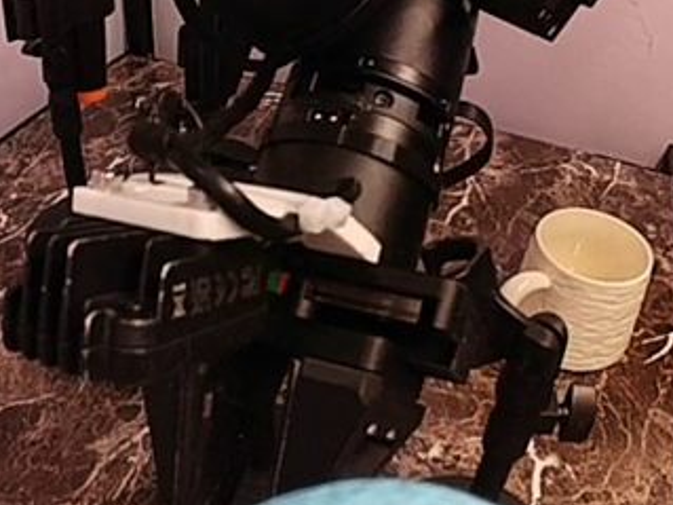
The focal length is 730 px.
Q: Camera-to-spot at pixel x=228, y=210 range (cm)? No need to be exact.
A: 14 centimeters
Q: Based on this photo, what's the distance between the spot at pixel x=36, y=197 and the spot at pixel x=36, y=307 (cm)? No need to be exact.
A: 58 centimeters
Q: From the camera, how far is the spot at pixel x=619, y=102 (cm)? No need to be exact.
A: 81 centimeters
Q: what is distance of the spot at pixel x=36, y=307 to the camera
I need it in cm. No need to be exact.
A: 12 centimeters
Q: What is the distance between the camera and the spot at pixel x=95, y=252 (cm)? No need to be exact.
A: 12 centimeters
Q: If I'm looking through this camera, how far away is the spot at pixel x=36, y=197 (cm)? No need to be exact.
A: 65 centimeters
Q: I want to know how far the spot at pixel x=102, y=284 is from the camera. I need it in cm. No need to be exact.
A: 12 centimeters
